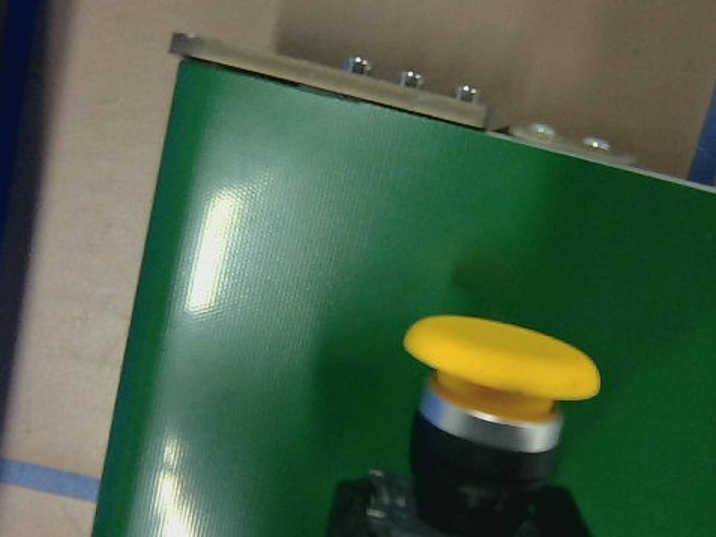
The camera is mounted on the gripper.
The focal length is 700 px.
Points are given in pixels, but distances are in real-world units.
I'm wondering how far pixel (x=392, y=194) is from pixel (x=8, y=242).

153 millimeters

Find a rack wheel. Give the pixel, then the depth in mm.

rack wheel not found

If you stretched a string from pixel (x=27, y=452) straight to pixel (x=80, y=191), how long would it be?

100 millimeters

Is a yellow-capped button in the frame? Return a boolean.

true

